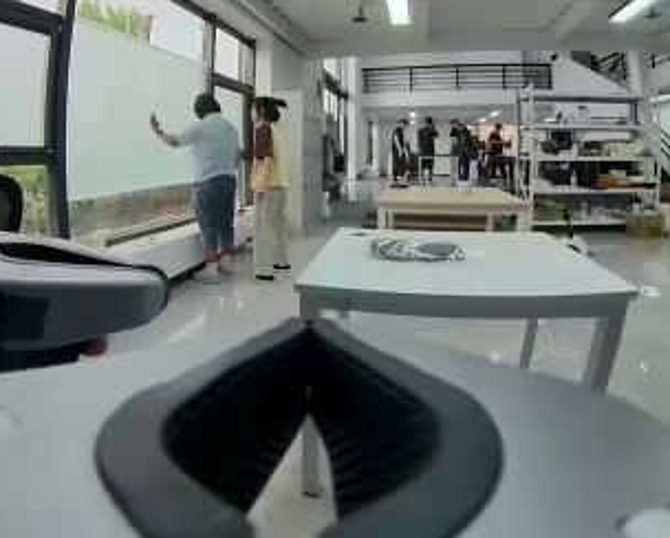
the point at (159, 29) observed depth = 212 cm
the point at (565, 336) depth (from camera) = 198 cm
the point at (419, 1) camera depth = 271 cm
the point at (199, 166) or the point at (534, 181) in front = the point at (199, 166)
foreground pick, the point at (353, 122) vs the point at (122, 87) = the point at (122, 87)
the point at (199, 166) distance from the point at (122, 87) = 90 cm
